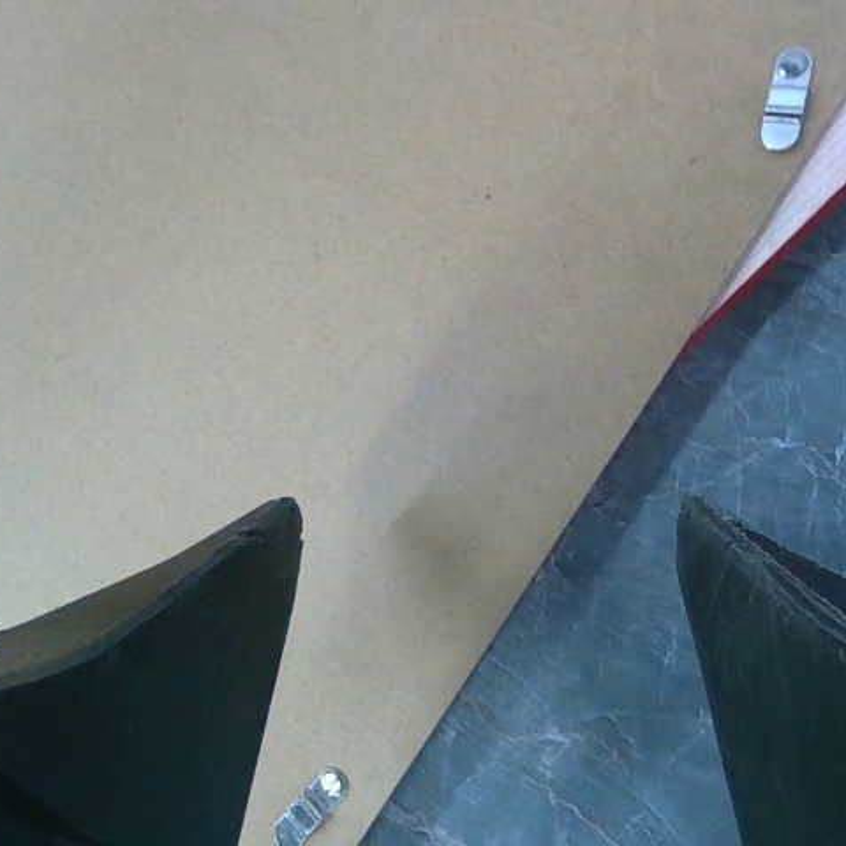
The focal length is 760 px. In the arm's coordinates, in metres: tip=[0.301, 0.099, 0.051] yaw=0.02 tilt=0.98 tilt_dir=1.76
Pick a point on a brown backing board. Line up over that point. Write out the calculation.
Brown backing board: pixel (207, 256)
Spot straight below the gripper: (513, 509)
Gap right in the picture ≈ -0.082 m
Gap up in the picture ≈ 0.065 m
Picture right, in the arm's axes = (cos(yaw), sin(yaw)) = (cos(0.02), sin(0.02)) = (1.000, 0.020)
Picture up, in the arm's axes = (-sin(yaw), cos(yaw)) = (-0.020, 1.000)
Move = gap right * picture right + gap up * picture up = -0.082 * (1.000, 0.020) + 0.065 * (-0.020, 1.000) = (-0.083, 0.063) m
Target = tip + move = (0.301, 0.099) + (-0.083, 0.063) = (0.218, 0.162) m
Distance to move = sqrt((-0.083)^2 + 0.063^2) = 0.104 m
Already lined up (within 0.02 m)? 0.104 >= 0.02, so no
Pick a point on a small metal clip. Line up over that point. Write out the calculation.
Small metal clip: pixel (794, 62)
Spot straight below the gripper: (513, 509)
Gap right in the picture ≈ 0.063 m
Gap up in the picture ≈ 0.094 m
Picture right, in the arm's axes = (cos(yaw), sin(yaw)) = (cos(0.02), sin(0.02)) = (1.000, 0.020)
Picture up, in the arm's axes = (-sin(yaw), cos(yaw)) = (-0.020, 1.000)
Move = gap right * picture right + gap up * picture up = 0.063 * (1.000, 0.020) + 0.094 * (-0.020, 1.000) = (0.061, 0.095) m
Target = tip + move = (0.301, 0.099) + (0.061, 0.095) = (0.362, 0.194) m
Distance to move = sqrt(0.061^2 + 0.095^2) = 0.113 m
Already lined up (within 0.02 m)? 0.113 >= 0.02, so no
